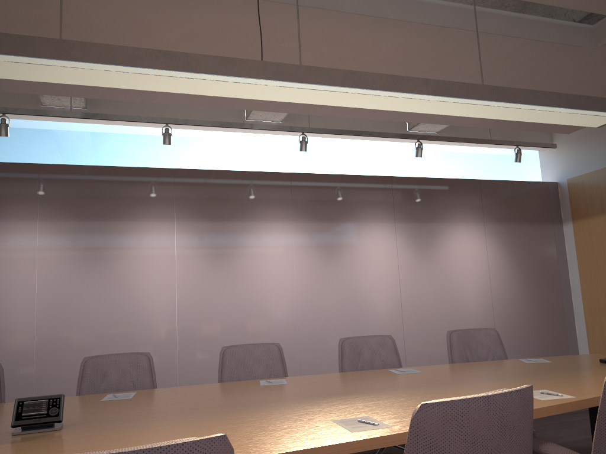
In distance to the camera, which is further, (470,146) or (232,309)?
(470,146)

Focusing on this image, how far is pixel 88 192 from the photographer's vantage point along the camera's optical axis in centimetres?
631

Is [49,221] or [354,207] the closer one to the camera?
[49,221]

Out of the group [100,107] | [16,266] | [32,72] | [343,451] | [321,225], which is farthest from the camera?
[321,225]

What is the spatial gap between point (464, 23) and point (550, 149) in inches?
236

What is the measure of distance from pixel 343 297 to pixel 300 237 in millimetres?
1011

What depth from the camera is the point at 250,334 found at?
667 cm

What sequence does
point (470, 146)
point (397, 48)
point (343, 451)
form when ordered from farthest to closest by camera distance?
point (470, 146)
point (397, 48)
point (343, 451)

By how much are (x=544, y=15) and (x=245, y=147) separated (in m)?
3.99

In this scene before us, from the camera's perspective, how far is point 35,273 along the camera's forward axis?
5.99 meters

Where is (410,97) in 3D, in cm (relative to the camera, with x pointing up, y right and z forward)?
(76, 63, 308)

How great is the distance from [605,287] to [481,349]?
179 inches

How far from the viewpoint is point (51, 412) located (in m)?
2.29

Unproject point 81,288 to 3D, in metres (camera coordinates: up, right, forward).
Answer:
(-0.72, -2.59, 6.12)

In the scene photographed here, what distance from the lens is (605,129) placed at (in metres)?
7.87

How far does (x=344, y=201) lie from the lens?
7398mm

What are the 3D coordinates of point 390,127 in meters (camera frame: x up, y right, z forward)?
(1.48, 1.31, 7.85)

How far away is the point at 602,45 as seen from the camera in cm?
405

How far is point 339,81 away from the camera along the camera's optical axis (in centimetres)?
295

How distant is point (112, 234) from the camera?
20.7 feet

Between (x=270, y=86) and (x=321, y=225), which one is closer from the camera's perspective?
(x=270, y=86)

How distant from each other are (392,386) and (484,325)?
17.7ft

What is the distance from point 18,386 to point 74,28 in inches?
164
